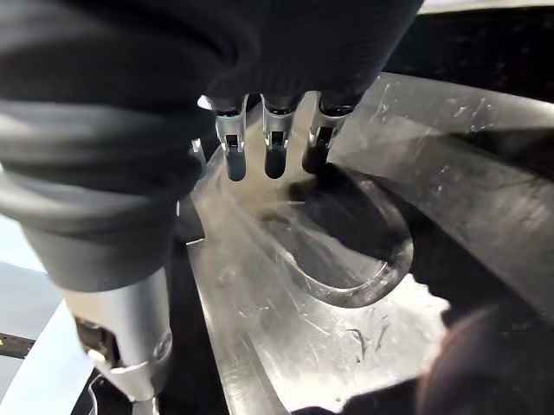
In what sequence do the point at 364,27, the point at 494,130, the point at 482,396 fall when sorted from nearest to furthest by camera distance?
the point at 364,27
the point at 482,396
the point at 494,130

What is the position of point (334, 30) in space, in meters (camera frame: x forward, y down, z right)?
(0.062, -0.043, 0.016)

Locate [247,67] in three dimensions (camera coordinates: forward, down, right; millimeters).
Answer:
(65, -37, -4)

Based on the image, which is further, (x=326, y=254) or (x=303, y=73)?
(x=326, y=254)

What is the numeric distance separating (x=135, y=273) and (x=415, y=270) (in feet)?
0.37

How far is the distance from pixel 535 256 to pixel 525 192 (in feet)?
0.09

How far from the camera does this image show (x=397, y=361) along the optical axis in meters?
0.12

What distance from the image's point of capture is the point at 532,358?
8.9cm

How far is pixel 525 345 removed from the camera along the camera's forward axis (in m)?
0.09

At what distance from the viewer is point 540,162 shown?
0.352 feet

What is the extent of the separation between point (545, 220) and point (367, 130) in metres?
0.10

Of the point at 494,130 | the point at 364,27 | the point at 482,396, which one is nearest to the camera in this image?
the point at 364,27

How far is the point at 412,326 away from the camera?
4.53 inches

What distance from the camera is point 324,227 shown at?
6.47 inches

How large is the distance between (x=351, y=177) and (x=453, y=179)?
5.3 cm

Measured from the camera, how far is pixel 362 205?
155mm

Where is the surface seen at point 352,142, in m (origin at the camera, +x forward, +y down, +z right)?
(0.177, -0.051, 0.057)

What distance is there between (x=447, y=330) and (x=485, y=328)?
12mm

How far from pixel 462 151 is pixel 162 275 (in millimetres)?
141

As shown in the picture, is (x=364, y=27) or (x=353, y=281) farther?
(x=353, y=281)

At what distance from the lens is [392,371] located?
115 mm

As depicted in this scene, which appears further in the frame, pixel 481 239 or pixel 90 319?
pixel 481 239

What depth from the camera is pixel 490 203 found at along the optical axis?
11.4 centimetres
